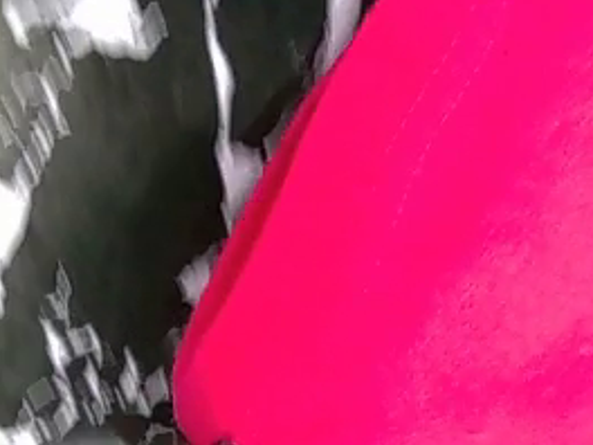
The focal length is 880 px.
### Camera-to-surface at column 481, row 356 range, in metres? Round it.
0.16 metres

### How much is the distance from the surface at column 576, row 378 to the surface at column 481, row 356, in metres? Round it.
0.02 metres

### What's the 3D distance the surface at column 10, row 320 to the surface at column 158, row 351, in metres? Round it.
0.03 metres

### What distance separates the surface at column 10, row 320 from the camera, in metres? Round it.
0.15 metres

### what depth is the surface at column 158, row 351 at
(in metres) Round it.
0.16 metres

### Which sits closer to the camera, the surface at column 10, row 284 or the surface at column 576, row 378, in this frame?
the surface at column 10, row 284

